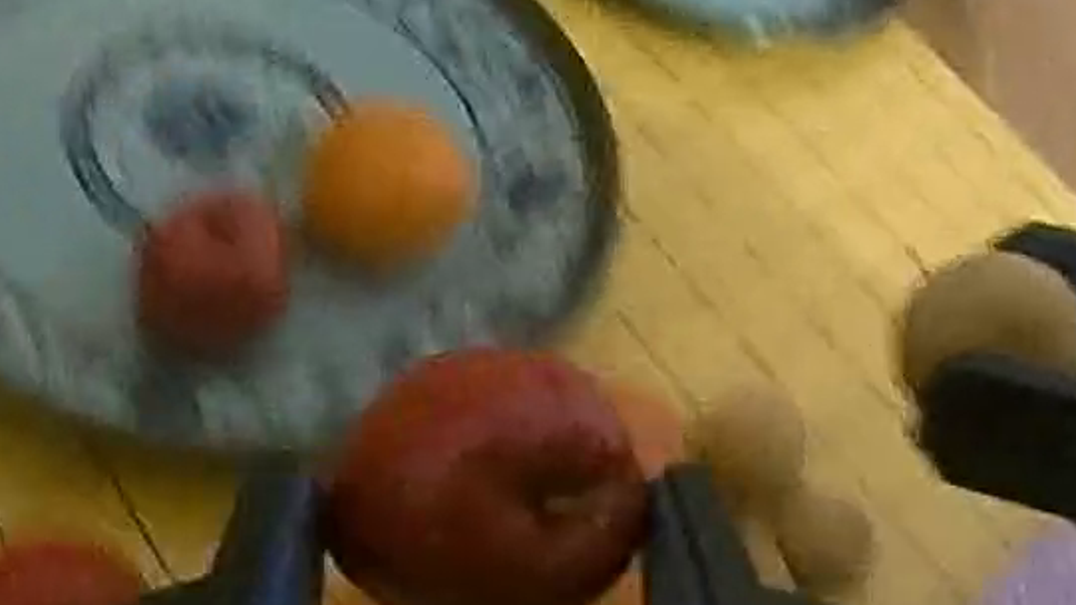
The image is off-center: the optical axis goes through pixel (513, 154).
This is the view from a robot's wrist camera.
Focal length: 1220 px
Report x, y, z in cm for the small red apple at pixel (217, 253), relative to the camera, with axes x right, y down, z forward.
[-4.5, 1.4, 21.3]
